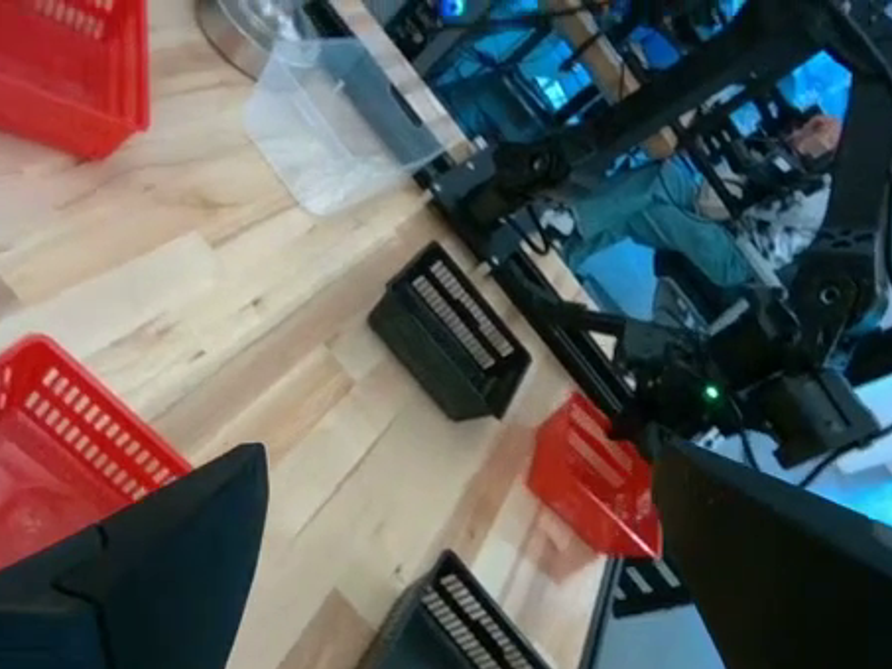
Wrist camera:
The black basket at pixel (463, 341) stays put; if you carried the red basket at pixel (22, 455) there, would you move it right or left across the image?
=> right
The red basket at pixel (22, 455) doesn't move, so does the black basket at pixel (463, 341) have to travel farther from the camera or closer to the camera to get to it?
=> closer
is the black basket at pixel (463, 341) too wide for a gripper opening of 30 cm?
=> Nope
